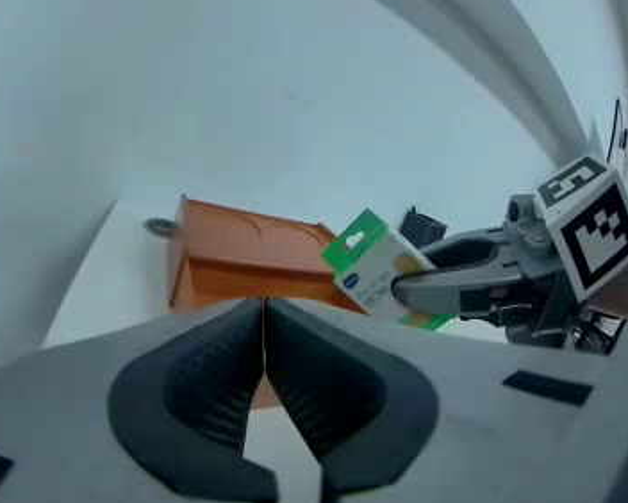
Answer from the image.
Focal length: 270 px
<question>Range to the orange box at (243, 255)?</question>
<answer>~403 mm</answer>
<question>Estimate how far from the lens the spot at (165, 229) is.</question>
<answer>~530 mm</answer>
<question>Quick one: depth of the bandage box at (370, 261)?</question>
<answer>~241 mm</answer>
